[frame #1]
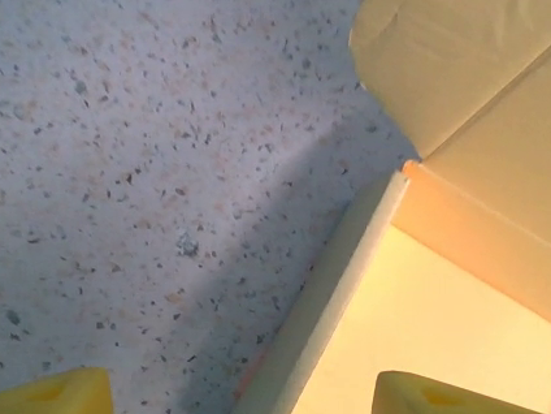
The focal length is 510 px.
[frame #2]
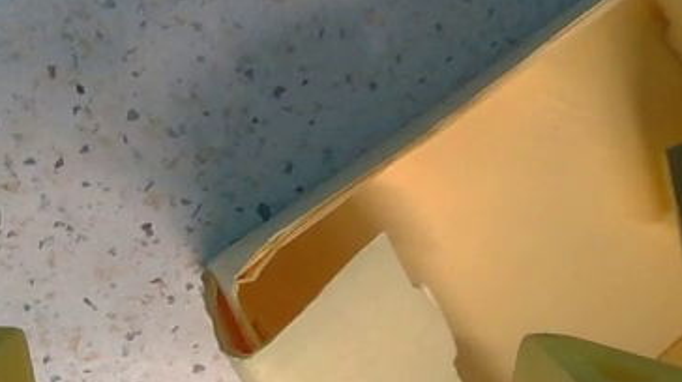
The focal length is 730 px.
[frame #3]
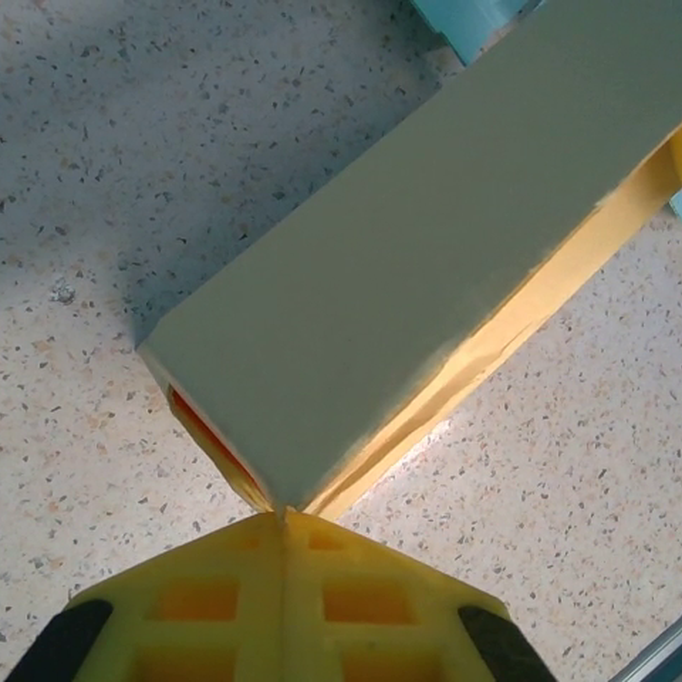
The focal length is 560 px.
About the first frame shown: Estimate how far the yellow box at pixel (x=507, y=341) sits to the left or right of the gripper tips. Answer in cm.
9.4 right
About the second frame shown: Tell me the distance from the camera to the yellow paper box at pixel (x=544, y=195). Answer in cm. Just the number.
19.4
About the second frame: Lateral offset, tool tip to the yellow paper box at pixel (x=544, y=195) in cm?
7.2 right
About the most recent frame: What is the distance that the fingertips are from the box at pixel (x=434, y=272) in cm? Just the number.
5.5
